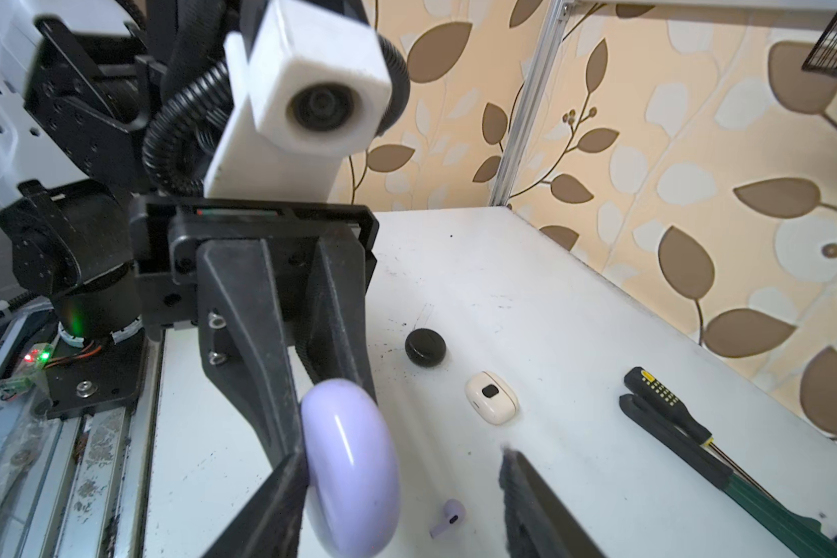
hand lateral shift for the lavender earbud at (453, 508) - 4.2 cm right
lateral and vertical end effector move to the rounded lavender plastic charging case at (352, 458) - 1.3 cm left, 0.6 cm up
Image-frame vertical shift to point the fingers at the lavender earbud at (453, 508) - down
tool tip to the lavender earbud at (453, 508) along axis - 10.3 cm
